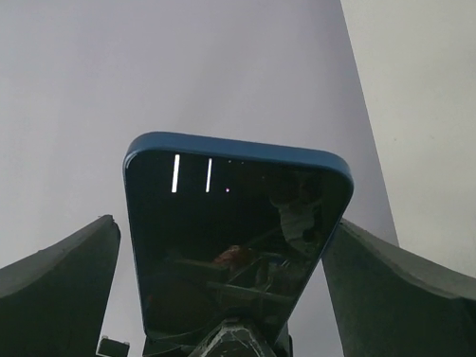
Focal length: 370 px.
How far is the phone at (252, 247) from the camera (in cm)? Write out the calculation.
Real size ≈ 7.3 cm
Opposite edges: (131, 233), (320, 256)
Apparent size = √((320 - 131)² + (256 - 233)²) = 190 px
Depth = focal length · real size / apparent size = 370 · 7.3 / 190 = 14.2 cm
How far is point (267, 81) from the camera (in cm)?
72.6
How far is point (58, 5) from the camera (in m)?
0.72
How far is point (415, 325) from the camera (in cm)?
7.3
